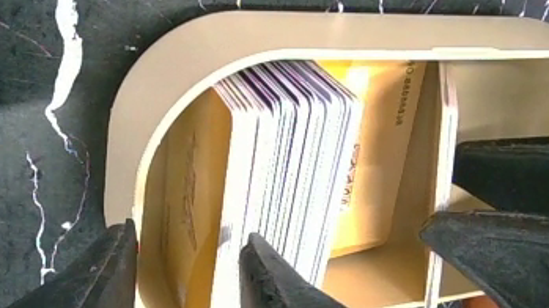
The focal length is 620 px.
> Tell me the along-axis distance from the gripper's tips to the tan tray at pixel (x=530, y=77).
[a] 94mm
[b] 25mm
[c] 48mm
[a] 94mm
> left shift needed to align gripper with the tan tray at pixel (x=530, y=77)?
[a] Yes
[b] No
[b] No
